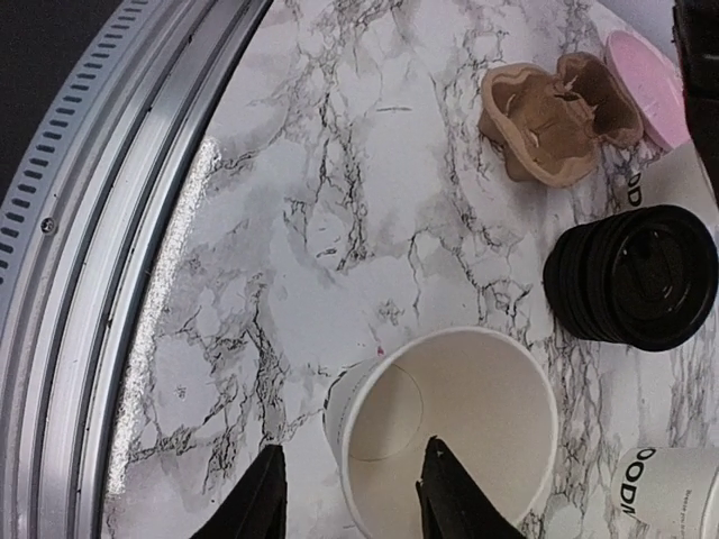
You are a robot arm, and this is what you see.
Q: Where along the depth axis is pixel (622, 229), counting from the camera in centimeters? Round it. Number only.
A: 19
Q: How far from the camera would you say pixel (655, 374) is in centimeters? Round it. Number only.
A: 29
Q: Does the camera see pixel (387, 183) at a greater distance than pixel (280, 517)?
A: Yes.
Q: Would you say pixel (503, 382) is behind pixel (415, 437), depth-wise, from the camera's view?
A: No.
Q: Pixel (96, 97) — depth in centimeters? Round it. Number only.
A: 22
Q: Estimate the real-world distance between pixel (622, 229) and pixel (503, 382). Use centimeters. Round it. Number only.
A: 13
